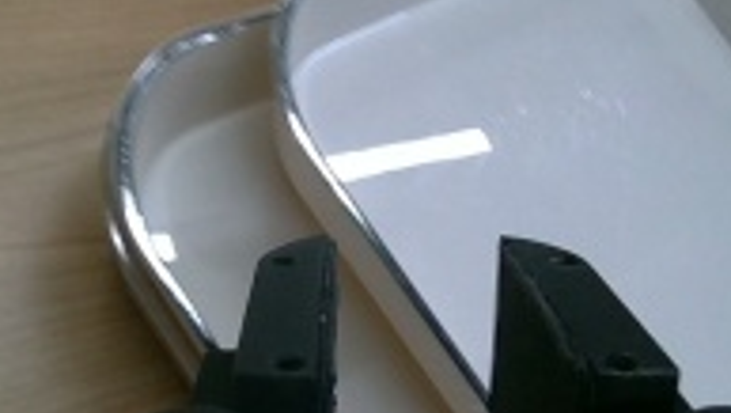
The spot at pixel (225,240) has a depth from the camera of 137 mm.
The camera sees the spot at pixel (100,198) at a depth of 135 mm.
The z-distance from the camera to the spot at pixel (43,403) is 116 mm.
